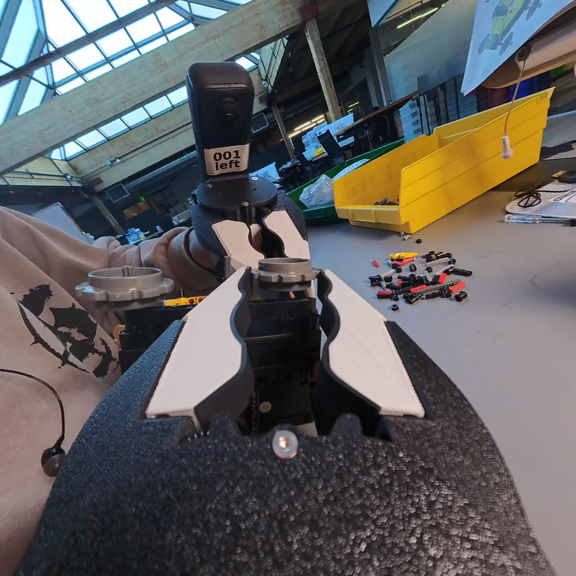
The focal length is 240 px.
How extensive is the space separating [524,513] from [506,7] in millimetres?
433

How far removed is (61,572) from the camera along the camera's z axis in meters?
0.037

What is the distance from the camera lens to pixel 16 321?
0.808 feet

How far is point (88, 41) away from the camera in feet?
13.345

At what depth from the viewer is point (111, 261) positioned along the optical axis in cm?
35.8

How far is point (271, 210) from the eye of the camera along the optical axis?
0.216 metres

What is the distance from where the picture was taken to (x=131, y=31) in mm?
4894

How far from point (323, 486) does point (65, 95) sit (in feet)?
21.905

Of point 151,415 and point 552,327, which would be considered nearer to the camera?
point 151,415

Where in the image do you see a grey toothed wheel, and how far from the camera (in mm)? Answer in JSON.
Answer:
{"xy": [285, 268], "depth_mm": 126}

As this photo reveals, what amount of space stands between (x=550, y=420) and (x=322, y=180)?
21.38 inches

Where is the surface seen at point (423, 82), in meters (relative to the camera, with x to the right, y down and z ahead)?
(2.489, -3.785, 4.441)

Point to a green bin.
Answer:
(327, 193)

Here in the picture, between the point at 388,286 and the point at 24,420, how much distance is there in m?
0.361

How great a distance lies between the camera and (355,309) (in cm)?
9.7

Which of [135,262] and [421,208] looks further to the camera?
[421,208]

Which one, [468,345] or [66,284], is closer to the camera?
[468,345]

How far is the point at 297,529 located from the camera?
4.1 centimetres

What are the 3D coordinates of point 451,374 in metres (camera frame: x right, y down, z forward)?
(0.117, 0.062, 0.173)
